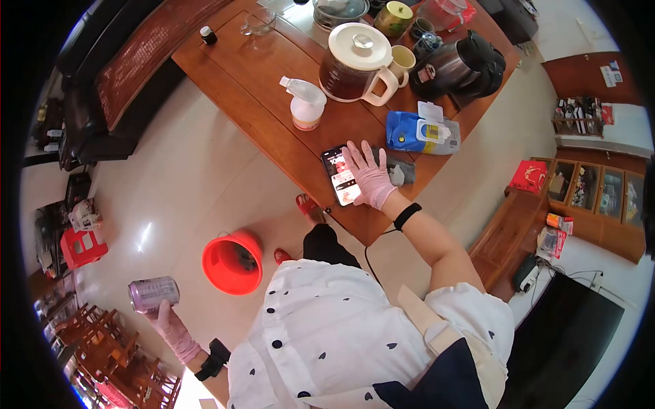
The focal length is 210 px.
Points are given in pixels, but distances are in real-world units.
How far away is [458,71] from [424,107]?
0.153m

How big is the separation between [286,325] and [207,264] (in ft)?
3.052

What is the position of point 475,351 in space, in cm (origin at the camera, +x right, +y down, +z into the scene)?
(12.3, 13.0, 12.7)

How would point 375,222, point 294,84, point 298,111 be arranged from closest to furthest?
point 294,84 < point 298,111 < point 375,222

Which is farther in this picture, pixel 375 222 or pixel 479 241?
pixel 479 241

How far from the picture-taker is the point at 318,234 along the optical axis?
2.868 ft

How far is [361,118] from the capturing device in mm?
559

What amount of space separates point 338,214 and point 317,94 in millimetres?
347

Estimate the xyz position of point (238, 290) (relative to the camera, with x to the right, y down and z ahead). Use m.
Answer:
(-0.520, 0.422, 0.929)

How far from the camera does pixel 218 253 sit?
3.385 ft

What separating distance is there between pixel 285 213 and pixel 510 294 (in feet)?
5.616

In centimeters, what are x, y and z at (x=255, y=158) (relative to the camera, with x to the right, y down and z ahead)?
(-47.0, -27.1, 108.4)

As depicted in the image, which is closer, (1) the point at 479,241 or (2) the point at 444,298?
(2) the point at 444,298

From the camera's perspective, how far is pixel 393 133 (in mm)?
527

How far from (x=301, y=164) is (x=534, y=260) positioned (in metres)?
1.742

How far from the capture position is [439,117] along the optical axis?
52.7 centimetres

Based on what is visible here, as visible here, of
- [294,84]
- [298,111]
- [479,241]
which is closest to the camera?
[294,84]

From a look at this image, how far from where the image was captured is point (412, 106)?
572 millimetres

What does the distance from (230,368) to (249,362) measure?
0.048 m

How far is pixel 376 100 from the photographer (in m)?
0.505

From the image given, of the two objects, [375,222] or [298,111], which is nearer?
[298,111]

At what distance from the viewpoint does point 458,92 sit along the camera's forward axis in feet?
1.561

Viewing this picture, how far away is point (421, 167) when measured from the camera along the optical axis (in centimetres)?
61.3
